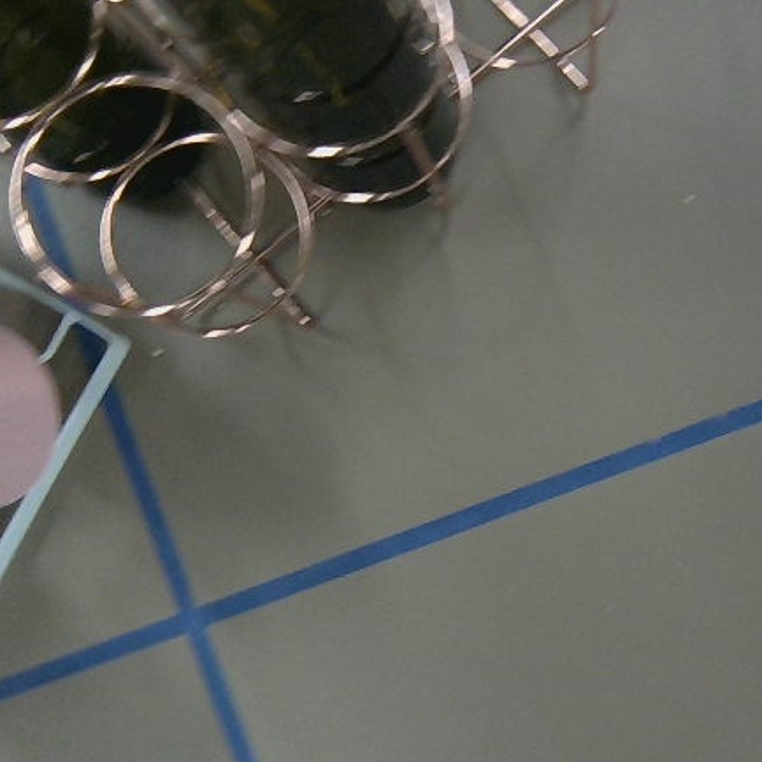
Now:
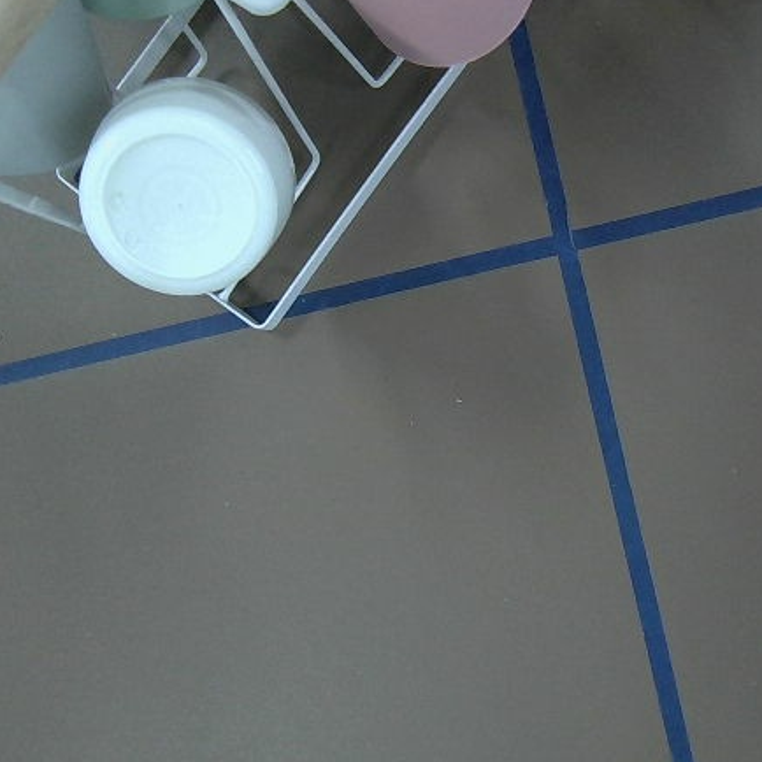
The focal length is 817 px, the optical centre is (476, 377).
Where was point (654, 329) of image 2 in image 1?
[291, 700]
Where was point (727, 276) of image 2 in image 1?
[357, 637]
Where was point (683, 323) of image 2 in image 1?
[319, 691]
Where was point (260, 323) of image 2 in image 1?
out of view
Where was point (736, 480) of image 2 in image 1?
out of view
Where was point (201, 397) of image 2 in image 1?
out of view
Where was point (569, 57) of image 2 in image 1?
[173, 429]
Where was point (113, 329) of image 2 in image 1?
out of view
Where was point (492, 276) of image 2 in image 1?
[124, 663]
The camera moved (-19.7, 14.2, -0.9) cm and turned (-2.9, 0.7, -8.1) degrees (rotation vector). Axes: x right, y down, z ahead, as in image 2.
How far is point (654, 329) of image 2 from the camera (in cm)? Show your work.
Same point in image 1: (291, 700)
Lens distortion: small
Corrected for the turn = (291, 700) rotated by (2.9, -0.7, 8.1) degrees = (244, 625)
Parallax in x = 244 - 654 = -410 px
Pixels from centre = 244 - 476 = -232 px
Depth = (focal length * move right - pixels from centre * move ahead) / parallax = (817 * (-19.7) - (-232) * (-0.9)) / (-410) = (-16094.9 - 208.8) / (-410) = -16303.7 / (-410) = 39.8 cm
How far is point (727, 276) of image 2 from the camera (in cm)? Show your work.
Same point in image 1: (357, 637)
Lens distortion: small
Corrected for the turn = (357, 637) rotated by (2.9, -0.7, 8.1) degrees = (316, 573)
Parallax in x = 316 - 727 = -411 px
Pixels from centre = 316 - 476 = -160 px
Depth = (focal length * move right - pixels from centre * move ahead) / parallax = (817 * (-19.7) - (-160) * (-0.9)) / (-411) = (-16094.9 - 144) / (-411) = -16238.9 / (-411) = 39.5 cm
